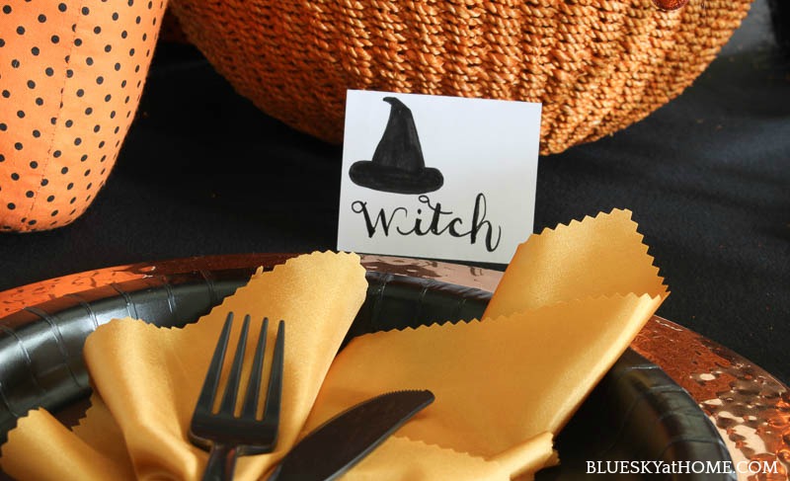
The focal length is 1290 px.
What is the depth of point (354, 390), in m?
0.413
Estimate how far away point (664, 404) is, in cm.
39.3
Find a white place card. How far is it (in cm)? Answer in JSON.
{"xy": [436, 177], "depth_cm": 59.5}
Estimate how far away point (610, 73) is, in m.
0.605
